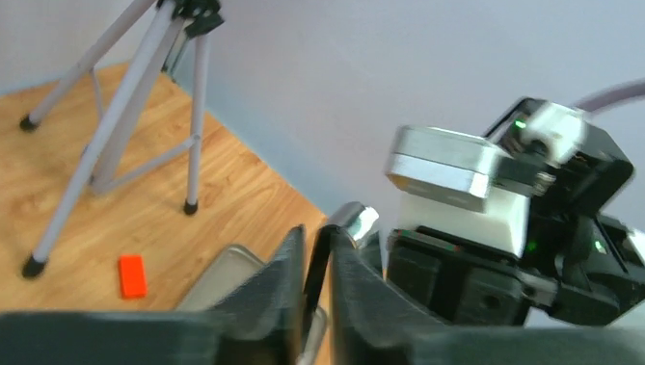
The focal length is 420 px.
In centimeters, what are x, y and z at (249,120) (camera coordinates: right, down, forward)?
(-14.3, -12.0, 81.4)

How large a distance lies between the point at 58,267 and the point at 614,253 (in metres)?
0.509

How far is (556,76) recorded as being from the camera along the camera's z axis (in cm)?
59.8

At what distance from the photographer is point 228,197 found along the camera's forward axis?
660 mm

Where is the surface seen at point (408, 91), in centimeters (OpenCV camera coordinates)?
(14.0, -14.7, 68.2)

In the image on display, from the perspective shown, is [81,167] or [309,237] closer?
[81,167]

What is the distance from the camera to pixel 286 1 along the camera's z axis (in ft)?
2.261

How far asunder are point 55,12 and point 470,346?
645mm

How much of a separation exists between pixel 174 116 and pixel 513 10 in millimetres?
548

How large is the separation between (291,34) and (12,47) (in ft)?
1.298

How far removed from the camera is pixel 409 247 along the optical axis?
0.658 ft

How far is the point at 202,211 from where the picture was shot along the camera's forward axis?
24.12 inches

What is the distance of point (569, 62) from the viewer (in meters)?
0.585

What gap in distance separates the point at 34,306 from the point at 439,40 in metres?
0.616

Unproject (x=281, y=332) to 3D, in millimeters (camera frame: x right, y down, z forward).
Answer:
(-7, 24, 66)

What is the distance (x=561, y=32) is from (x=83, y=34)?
0.670m

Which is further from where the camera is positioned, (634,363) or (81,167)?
(81,167)

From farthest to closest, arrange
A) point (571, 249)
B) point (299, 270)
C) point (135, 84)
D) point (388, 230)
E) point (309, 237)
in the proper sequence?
point (388, 230)
point (309, 237)
point (135, 84)
point (571, 249)
point (299, 270)

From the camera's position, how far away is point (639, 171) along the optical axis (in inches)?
24.06

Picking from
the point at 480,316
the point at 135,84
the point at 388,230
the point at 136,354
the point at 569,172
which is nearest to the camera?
the point at 136,354

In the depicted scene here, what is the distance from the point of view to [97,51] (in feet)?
1.413

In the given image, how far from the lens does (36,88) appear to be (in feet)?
1.896

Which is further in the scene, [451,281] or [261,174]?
[261,174]
